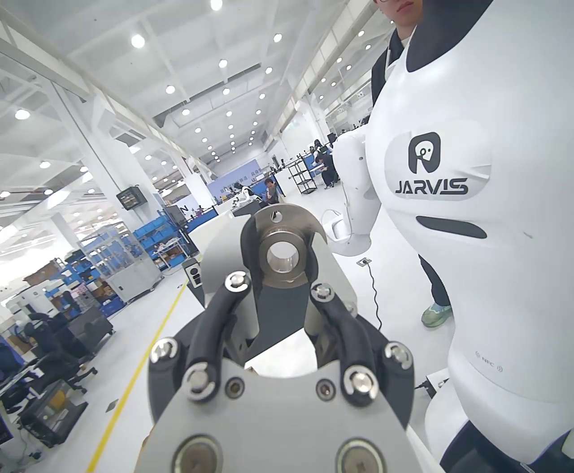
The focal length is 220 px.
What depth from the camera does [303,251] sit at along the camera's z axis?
0.131m

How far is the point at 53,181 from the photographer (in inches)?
221.53

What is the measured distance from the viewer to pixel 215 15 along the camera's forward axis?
13.354ft

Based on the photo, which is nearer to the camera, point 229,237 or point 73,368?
point 229,237

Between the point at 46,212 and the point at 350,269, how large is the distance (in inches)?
337.61

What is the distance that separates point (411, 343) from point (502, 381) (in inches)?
46.67

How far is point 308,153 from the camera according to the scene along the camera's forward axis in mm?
6423

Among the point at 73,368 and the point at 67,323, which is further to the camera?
the point at 67,323

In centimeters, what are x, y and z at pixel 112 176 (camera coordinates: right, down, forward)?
(-388.8, -145.8, 480.7)

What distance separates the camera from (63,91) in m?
3.805

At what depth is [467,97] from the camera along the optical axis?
0.457 ft

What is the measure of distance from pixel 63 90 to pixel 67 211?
12.490 feet

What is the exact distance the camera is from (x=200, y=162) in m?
7.607

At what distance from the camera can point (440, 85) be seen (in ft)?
0.514

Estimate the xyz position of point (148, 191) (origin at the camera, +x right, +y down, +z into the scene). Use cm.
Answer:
(-346.7, -128.2, 556.6)

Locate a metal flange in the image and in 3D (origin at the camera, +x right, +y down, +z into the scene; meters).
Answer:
[294,218], at (0.009, -0.013, 0.133)

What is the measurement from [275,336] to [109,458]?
69.51 inches

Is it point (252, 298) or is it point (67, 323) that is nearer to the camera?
point (252, 298)
